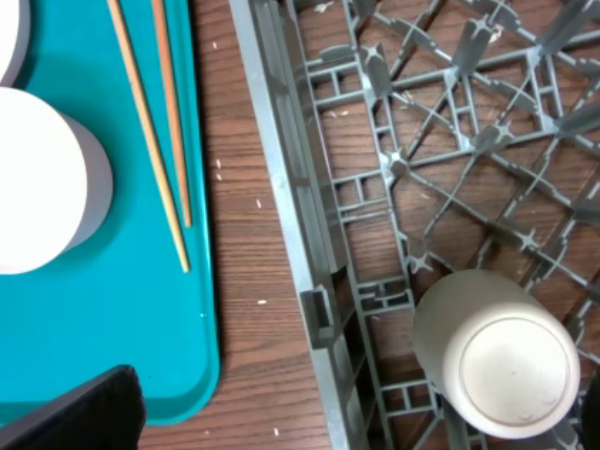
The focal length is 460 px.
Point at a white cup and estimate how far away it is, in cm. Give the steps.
Position in the image: (496, 352)
Endpoints: (448, 400), (542, 307)
Size in the image = sqrt((542 - 448)^2 + (400 - 307)^2) = 132 px
Actual size ≈ 5.4 cm
Distance = focal length * actual size / size in the image = 460 * 5.4 / 132 = 18.8 cm
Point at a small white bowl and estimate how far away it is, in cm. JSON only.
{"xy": [14, 170], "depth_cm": 32.5}
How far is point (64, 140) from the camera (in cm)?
31.1
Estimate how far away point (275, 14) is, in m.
0.26
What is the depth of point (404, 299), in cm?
31.4
